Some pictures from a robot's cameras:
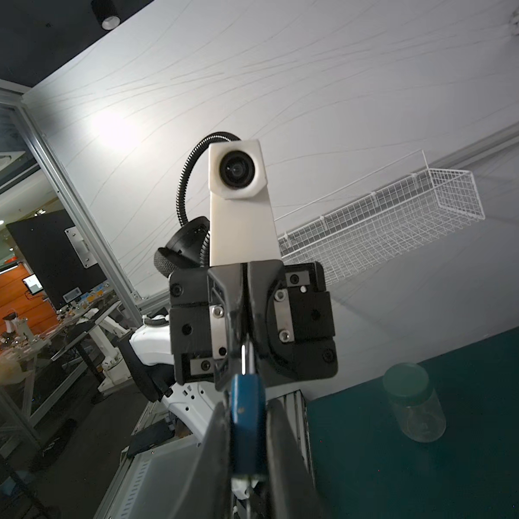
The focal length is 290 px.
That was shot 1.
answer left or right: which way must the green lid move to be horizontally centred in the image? Left.
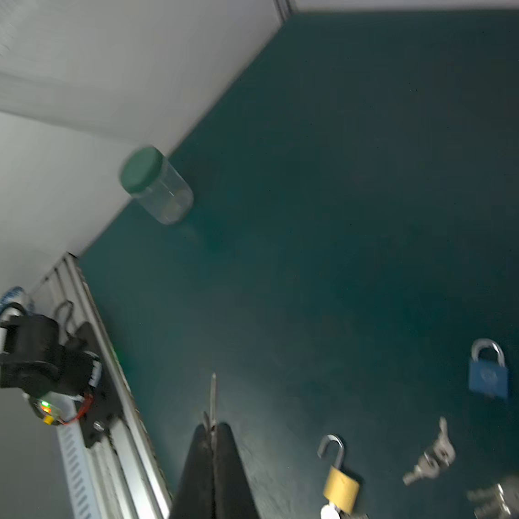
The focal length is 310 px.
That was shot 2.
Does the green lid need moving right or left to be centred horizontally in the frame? Right.
